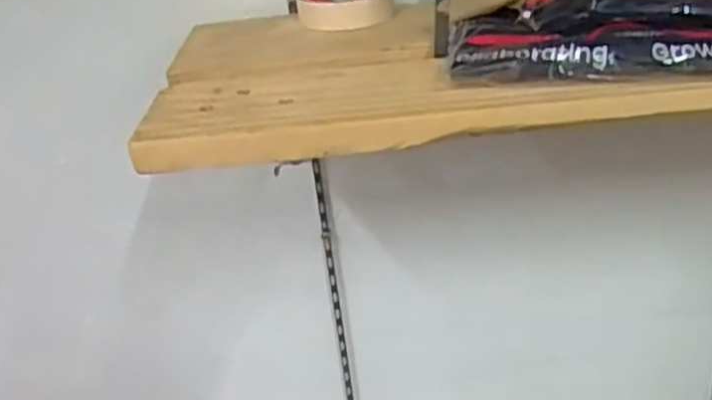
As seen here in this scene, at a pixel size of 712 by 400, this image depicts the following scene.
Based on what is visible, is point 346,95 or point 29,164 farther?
point 29,164

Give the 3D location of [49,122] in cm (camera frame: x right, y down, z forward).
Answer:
(-32.5, -8.2, 78.2)

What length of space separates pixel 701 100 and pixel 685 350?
0.647 metres

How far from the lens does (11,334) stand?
952 millimetres

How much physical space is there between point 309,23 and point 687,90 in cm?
32.9

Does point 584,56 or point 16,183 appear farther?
point 16,183

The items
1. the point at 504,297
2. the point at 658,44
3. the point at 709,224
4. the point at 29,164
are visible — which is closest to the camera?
the point at 658,44

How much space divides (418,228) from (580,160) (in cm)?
21.6

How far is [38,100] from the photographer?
771mm

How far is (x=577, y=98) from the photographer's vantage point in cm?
46.0

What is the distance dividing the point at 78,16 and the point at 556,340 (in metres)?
0.743

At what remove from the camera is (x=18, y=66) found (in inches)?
29.67

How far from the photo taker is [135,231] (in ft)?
2.822

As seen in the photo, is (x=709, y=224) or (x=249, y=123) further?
(x=709, y=224)

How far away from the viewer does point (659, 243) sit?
93.7 cm

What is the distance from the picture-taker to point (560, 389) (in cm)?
106.9

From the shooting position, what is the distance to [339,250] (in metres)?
0.881

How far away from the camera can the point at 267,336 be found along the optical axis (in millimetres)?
942

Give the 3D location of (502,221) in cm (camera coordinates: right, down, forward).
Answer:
(19.2, 2.8, 94.9)

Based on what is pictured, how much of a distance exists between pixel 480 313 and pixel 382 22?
1.690ft

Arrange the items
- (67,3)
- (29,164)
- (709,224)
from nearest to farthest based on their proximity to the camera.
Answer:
1. (67,3)
2. (29,164)
3. (709,224)

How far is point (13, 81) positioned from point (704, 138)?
761 millimetres

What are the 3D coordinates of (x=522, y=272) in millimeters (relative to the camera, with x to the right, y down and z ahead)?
(227, 98, 989)
